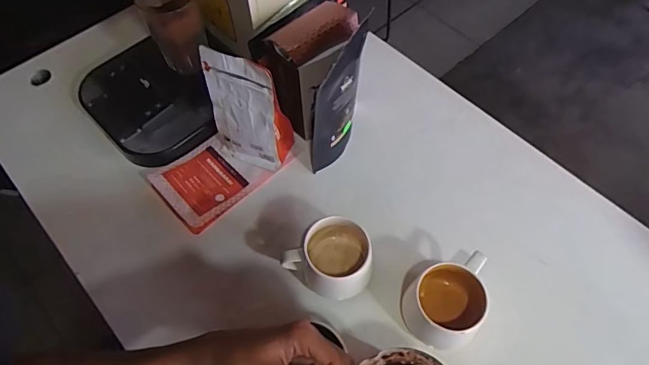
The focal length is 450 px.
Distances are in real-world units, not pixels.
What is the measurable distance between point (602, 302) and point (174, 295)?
1.769 ft

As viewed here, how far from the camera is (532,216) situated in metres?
0.607

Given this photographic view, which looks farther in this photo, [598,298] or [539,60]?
[539,60]

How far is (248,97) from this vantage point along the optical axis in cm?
54.7

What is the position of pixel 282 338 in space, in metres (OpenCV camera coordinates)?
(-0.036, 0.136, 0.390)

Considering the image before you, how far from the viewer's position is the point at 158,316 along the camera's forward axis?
54.8cm

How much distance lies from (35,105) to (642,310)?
2.980 feet

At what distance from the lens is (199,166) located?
64.2 centimetres

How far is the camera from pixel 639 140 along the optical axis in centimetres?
172.4

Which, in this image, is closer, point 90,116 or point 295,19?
point 295,19

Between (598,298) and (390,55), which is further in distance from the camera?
(390,55)

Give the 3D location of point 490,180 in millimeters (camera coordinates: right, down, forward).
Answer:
(235, -3, 636)

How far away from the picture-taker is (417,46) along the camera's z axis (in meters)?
1.897

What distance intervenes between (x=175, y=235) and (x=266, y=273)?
0.436 ft

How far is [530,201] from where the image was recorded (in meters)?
0.614

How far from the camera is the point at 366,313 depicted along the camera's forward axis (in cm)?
54.6

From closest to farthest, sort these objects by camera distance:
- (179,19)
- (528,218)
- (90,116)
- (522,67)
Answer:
(179,19)
(528,218)
(90,116)
(522,67)

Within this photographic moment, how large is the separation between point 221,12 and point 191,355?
437mm

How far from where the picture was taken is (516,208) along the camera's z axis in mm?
614

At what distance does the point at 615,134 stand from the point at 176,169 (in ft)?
5.723

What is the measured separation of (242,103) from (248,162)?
0.373 feet

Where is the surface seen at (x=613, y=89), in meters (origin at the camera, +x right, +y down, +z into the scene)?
(1.152, -0.371, 1.787)

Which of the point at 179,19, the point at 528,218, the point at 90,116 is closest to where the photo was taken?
the point at 179,19
